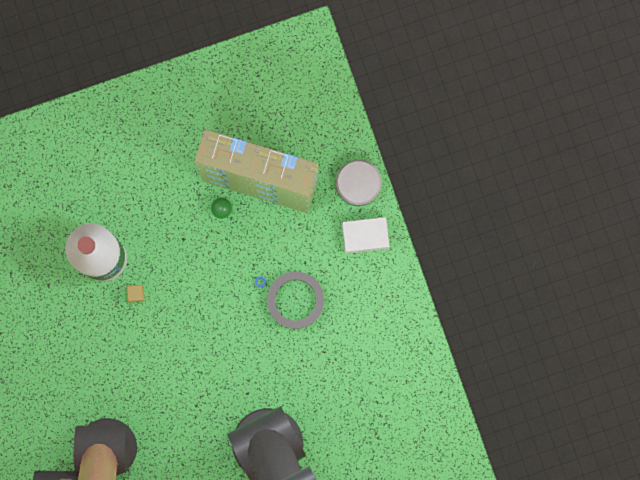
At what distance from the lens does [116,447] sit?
361.4cm

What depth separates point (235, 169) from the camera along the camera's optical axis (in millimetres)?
3502

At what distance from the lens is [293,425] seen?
3752 millimetres

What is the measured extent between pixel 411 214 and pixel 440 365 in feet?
3.103

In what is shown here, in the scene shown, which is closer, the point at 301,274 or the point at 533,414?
the point at 301,274

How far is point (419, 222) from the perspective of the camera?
184.91 inches

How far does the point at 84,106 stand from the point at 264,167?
494mm

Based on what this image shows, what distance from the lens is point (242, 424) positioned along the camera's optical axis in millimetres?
3751

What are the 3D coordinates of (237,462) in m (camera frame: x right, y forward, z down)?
(-0.151, 3.749, 0.408)

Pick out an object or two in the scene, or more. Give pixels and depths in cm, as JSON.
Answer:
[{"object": "cube", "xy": [135, 293], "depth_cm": 377.5}]

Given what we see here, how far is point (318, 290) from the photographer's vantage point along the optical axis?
12.414 ft

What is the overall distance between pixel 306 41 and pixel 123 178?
1.410ft

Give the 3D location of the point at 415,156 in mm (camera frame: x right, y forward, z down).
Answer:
(220, 4709, -193)

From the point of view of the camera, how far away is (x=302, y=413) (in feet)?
12.431

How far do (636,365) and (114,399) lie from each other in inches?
55.82

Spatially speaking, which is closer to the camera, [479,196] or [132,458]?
[132,458]

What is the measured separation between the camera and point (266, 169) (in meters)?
3.503

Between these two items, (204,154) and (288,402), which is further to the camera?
(288,402)
